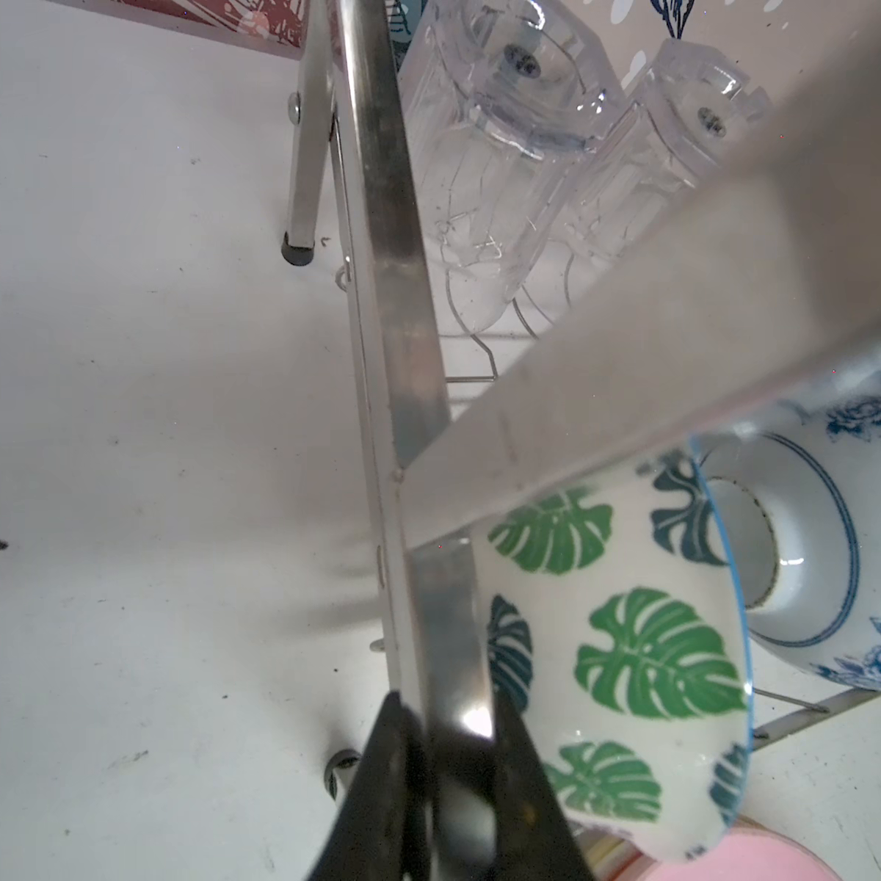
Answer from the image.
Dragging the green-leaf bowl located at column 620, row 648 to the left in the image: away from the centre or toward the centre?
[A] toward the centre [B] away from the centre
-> A
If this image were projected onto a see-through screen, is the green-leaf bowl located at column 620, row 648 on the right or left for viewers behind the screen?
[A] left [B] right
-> A
